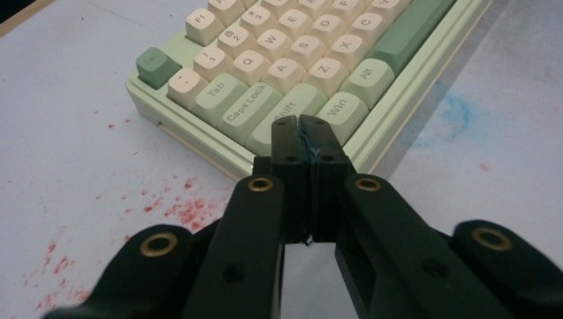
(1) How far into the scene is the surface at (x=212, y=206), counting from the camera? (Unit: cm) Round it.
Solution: 15 centimeters
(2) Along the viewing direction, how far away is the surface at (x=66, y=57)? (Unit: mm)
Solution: 255 millimeters
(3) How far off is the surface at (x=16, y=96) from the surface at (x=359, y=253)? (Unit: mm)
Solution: 297 millimeters
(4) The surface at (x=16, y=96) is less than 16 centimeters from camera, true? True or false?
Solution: false
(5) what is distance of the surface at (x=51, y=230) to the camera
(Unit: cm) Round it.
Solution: 16 centimeters
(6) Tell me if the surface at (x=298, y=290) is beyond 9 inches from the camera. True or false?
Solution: false
